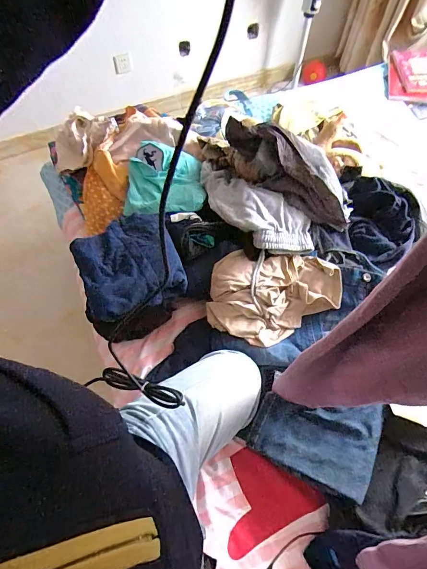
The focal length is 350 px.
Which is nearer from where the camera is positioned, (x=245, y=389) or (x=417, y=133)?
(x=245, y=389)

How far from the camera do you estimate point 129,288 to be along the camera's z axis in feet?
2.431

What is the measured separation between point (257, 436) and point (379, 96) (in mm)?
1333

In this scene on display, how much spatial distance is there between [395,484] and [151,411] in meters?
0.501

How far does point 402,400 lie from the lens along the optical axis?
40.7cm

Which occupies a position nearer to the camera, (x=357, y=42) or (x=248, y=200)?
(x=248, y=200)

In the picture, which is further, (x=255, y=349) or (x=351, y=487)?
(x=255, y=349)

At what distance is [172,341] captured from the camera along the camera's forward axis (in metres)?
0.863

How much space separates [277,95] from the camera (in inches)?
52.61

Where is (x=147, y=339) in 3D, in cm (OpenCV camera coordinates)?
(-16.5, 13.7, 86.9)

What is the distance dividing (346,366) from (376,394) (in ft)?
0.176

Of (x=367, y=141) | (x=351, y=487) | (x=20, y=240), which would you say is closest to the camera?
(x=351, y=487)

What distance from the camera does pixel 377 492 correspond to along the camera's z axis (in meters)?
0.681

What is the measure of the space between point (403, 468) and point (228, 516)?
359 millimetres

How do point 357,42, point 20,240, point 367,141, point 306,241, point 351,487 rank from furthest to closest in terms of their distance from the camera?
1. point 357,42
2. point 20,240
3. point 367,141
4. point 306,241
5. point 351,487

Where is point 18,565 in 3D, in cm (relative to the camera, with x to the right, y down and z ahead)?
(-8.1, 11.6, 14.4)

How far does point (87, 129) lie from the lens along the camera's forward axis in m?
0.965

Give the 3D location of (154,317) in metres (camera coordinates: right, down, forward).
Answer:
(-0.139, 0.078, 0.826)

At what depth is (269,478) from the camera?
2.384 ft

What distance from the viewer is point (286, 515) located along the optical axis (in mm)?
690

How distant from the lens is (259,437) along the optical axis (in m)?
0.723

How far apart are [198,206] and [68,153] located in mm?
405

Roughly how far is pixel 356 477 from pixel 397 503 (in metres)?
0.088
